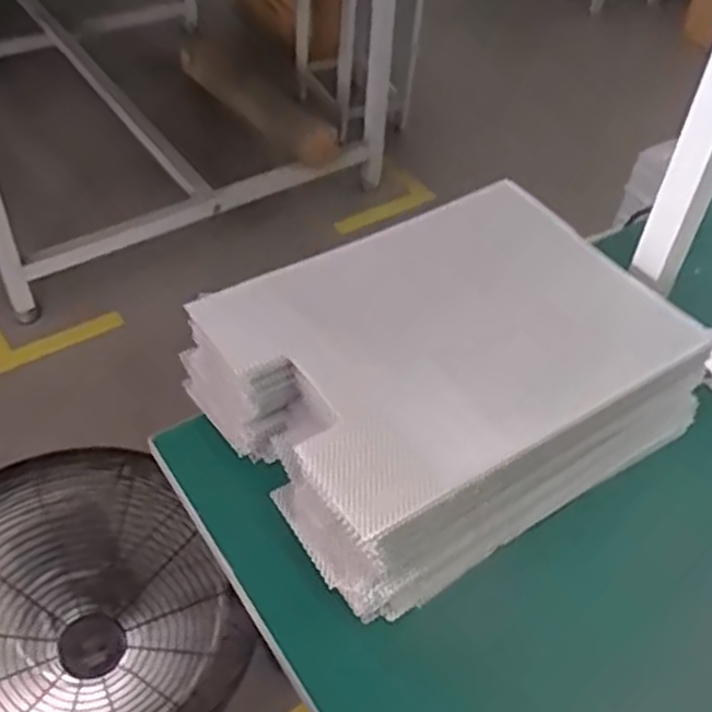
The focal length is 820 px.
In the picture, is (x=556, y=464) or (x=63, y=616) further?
(x=63, y=616)

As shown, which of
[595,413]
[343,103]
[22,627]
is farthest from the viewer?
[343,103]

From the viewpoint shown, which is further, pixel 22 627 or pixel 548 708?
pixel 22 627

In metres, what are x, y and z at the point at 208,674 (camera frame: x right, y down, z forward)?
(-0.201, 0.432, 1.111)

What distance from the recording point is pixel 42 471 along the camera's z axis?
1024 millimetres

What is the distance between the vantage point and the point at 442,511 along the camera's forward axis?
1.785 ft

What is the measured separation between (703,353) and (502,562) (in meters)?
0.228

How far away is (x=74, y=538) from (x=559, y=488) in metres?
0.650

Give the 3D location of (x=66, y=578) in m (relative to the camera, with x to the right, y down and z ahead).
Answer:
(-0.355, 0.272, 1.005)

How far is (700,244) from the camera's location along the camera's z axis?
949 millimetres

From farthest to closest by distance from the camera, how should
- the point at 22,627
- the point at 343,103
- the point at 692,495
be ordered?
the point at 343,103 → the point at 22,627 → the point at 692,495

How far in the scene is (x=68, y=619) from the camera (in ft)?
3.286

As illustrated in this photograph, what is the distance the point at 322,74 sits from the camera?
8.013 feet

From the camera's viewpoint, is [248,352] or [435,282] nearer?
[248,352]

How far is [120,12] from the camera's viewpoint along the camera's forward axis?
6.708 ft

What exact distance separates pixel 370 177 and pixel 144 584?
3.972 ft

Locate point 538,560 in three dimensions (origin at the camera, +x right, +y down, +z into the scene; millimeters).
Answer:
(147, 165, 661)

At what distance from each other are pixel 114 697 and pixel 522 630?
0.629 meters

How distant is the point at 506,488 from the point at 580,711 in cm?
21.4

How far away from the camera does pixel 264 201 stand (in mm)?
1849

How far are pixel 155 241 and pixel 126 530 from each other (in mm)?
891

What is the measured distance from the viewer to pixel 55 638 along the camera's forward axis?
3.268 feet

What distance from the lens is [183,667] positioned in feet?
3.572
